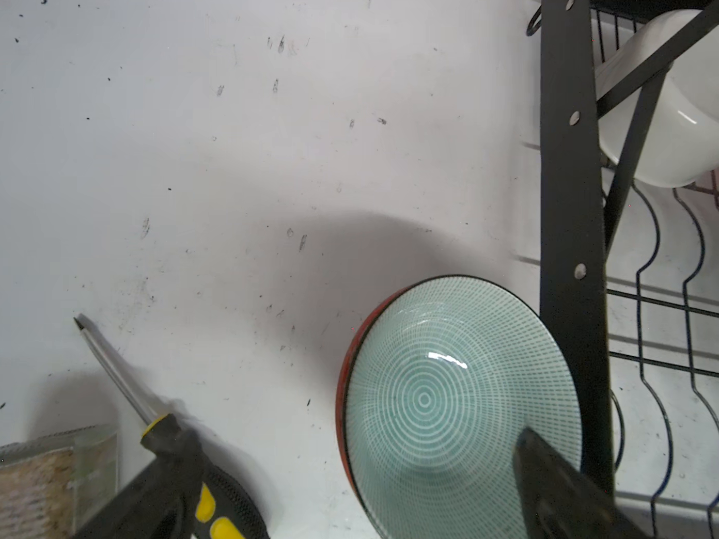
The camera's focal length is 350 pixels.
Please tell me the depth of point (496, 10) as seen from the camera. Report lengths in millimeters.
around 306 millimeters

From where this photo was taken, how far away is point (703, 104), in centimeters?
around 21.1 centimeters

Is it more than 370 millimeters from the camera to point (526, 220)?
no

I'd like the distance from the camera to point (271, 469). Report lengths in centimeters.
around 20.0 centimeters

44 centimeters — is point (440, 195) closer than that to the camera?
yes

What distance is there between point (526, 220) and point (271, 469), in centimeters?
around 23.0 centimeters

